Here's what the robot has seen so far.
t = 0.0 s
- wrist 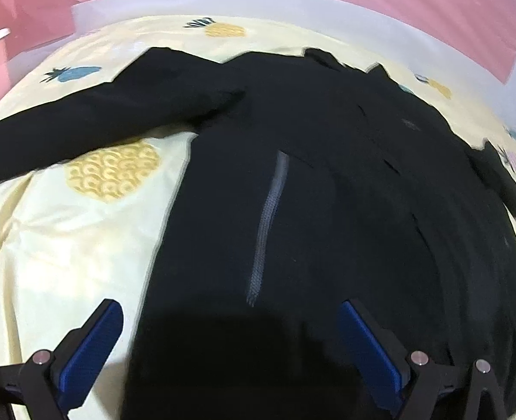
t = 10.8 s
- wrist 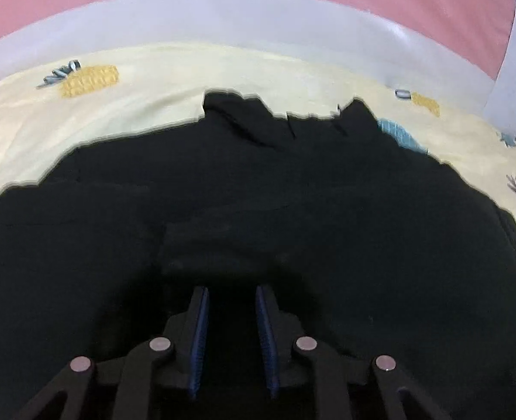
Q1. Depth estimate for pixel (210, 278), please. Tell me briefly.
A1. Close to 0.119 m.

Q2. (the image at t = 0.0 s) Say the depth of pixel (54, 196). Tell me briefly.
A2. 0.215 m.

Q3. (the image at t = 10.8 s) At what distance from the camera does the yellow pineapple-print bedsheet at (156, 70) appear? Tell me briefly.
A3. Estimated at 0.382 m.

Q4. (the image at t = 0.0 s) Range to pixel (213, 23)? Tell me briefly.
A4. Somewhere near 0.640 m.

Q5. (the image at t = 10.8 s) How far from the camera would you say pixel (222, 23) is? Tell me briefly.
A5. Somewhere near 0.432 m.

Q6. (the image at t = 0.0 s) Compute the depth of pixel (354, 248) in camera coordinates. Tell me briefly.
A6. Roughly 0.200 m from the viewpoint.

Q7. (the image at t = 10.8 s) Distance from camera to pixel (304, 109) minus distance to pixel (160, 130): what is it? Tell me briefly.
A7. 0.144 m.

